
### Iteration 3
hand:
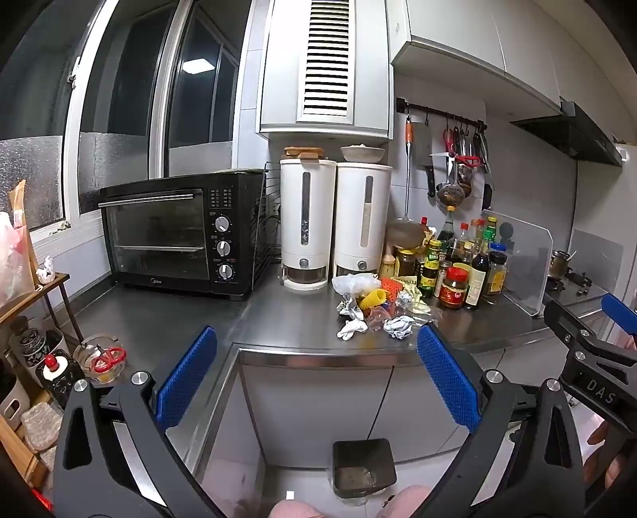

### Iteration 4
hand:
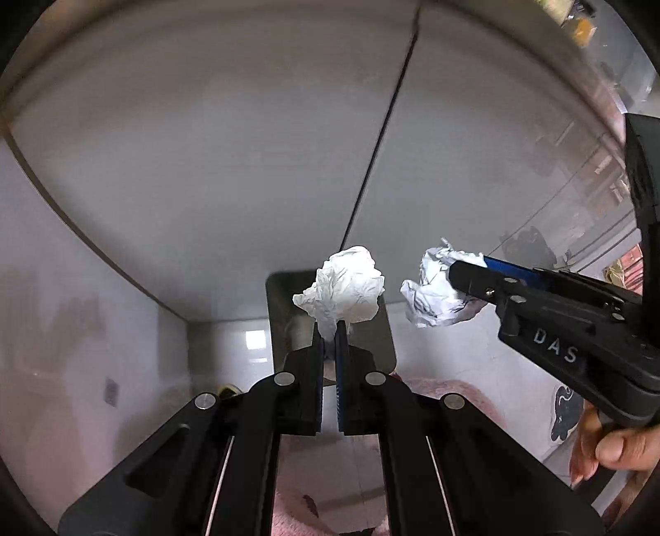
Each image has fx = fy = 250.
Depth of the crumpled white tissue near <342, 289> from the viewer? Approx. 12.7 centimetres
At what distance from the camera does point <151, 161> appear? Approx. 16.8 centimetres
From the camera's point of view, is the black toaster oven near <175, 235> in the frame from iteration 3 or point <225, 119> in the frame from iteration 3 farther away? Point <225, 119> in the frame from iteration 3
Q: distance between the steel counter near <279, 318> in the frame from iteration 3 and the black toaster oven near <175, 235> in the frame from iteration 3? Approx. 37.7 centimetres
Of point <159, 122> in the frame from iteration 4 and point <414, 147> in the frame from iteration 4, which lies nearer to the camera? Point <159, 122> in the frame from iteration 4
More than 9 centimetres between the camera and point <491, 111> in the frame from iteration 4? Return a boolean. True
